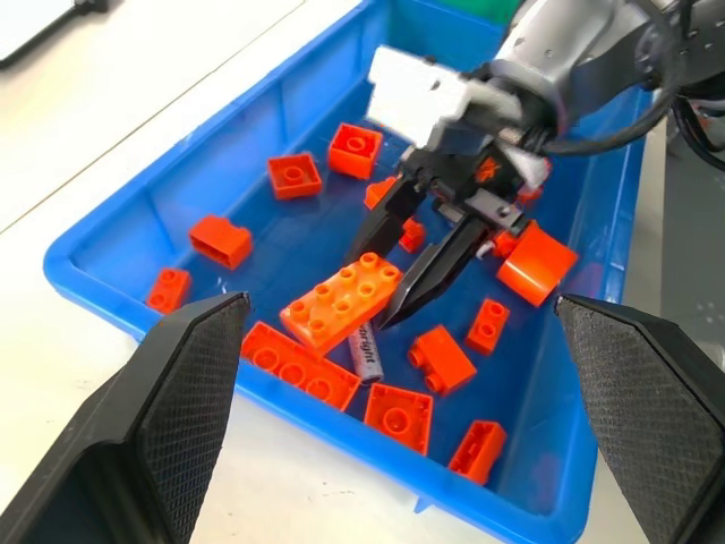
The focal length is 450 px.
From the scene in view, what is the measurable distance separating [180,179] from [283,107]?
0.095 m

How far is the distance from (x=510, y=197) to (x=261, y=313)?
0.147 m

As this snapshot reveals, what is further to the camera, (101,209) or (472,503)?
(101,209)

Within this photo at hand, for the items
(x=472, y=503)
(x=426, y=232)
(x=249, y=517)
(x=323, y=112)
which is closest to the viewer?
(x=472, y=503)

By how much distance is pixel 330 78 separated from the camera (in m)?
0.332

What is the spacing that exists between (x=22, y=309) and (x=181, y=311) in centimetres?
20.5

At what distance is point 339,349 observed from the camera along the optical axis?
235 mm

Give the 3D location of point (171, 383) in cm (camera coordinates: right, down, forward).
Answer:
(-2.7, 1.5, 6.4)

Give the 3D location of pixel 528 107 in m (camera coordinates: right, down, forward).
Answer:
(0.073, -0.075, 0.196)

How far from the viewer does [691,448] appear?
0.199 ft

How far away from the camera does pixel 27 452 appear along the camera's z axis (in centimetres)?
19.5

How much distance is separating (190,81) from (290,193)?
0.533ft

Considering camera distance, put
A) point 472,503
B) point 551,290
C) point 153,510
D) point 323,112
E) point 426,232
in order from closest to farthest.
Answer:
point 153,510 → point 472,503 → point 551,290 → point 426,232 → point 323,112

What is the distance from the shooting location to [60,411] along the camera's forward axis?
0.205 metres

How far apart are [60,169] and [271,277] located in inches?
6.61

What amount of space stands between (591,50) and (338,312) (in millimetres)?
158

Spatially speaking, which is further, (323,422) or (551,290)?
(551,290)

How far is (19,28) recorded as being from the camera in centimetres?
36.5

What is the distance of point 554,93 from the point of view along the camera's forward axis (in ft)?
0.619

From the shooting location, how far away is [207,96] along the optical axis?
35.0cm

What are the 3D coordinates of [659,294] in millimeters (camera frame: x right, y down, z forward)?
(197, 12, 293)

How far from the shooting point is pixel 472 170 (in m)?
0.218

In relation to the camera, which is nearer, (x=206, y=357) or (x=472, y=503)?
(x=206, y=357)
